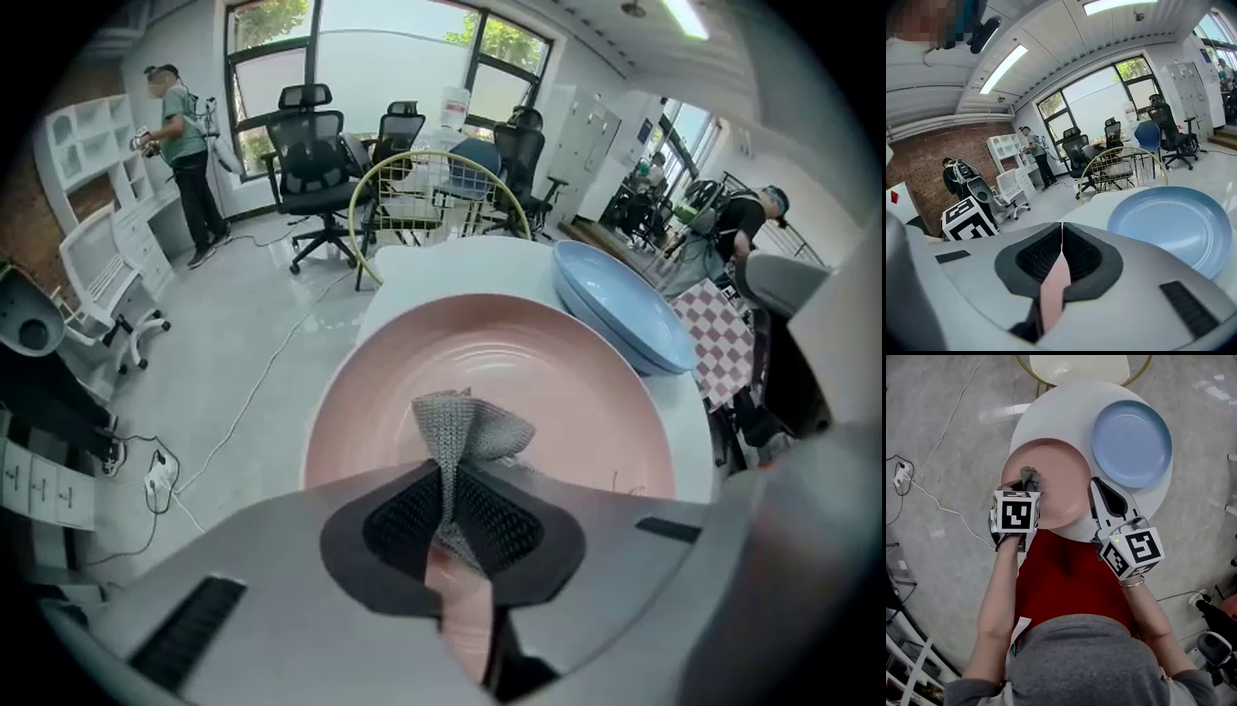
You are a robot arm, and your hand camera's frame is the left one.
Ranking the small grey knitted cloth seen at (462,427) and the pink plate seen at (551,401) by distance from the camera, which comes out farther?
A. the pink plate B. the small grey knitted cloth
A.
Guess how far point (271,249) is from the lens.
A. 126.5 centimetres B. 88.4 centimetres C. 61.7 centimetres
A.
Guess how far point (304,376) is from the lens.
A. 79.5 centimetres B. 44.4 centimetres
A.
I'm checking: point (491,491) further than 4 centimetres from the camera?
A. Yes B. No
A.
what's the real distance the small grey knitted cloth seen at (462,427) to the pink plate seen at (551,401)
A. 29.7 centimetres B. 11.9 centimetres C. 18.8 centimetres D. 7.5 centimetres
B.
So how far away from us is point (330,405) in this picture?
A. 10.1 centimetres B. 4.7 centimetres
A.
